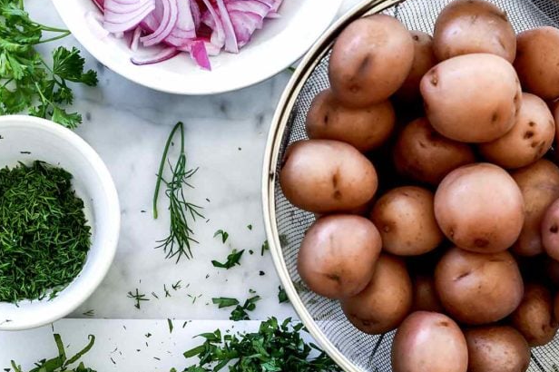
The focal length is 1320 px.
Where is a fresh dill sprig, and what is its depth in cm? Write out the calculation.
Pixel: (177, 200)
Edge pixels: (177, 122), (178, 259)
Size in the image = sqrt((178 - 177)**2 + (259 - 122)**2) = 137 px
Real size ~ 7.7 cm
Distance = focal length * real size / size in the image = 1320 * 7.7 / 137 = 74.2 cm
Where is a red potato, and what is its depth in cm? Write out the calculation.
Pixel: (327, 177)
Edge pixels: (280, 169), (376, 184)
Size in the image = sqrt((376 - 280)**2 + (184 - 169)**2) = 97 px
Real size ~ 4.6 cm
Distance = focal length * real size / size in the image = 1320 * 4.6 / 97 = 62.6 cm
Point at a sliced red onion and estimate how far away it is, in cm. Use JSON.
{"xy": [223, 16], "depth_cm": 70.3}
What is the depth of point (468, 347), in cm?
64.0
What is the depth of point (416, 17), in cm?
68.1
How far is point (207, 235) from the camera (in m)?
0.746
